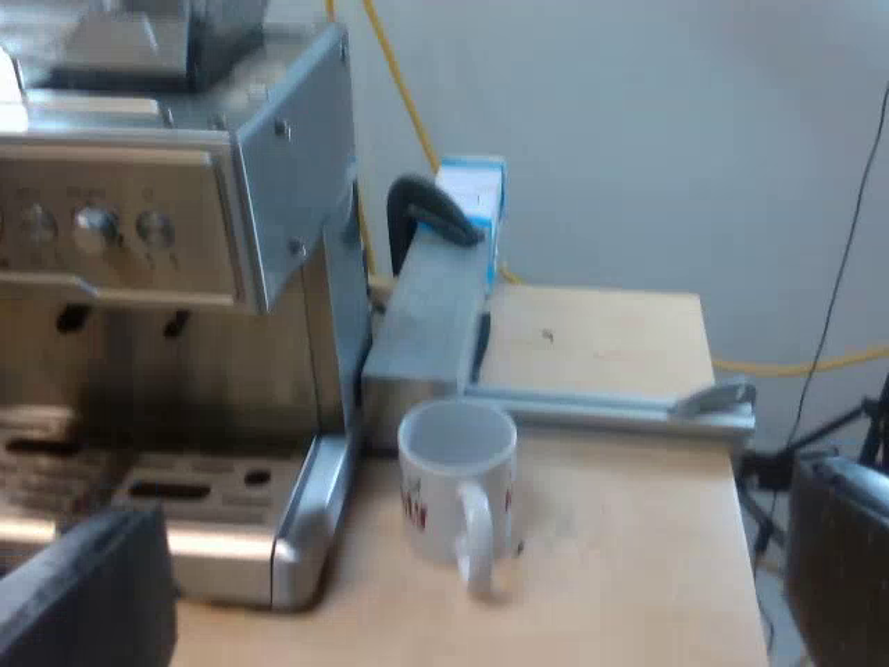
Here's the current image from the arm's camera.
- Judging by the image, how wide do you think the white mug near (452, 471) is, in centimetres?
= 7.9
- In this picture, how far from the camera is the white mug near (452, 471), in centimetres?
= 54.6
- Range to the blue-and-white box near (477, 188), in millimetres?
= 992
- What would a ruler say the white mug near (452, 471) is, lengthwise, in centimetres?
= 12.9
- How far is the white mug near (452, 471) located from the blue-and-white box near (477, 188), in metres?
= 0.521
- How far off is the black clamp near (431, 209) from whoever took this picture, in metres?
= 0.875
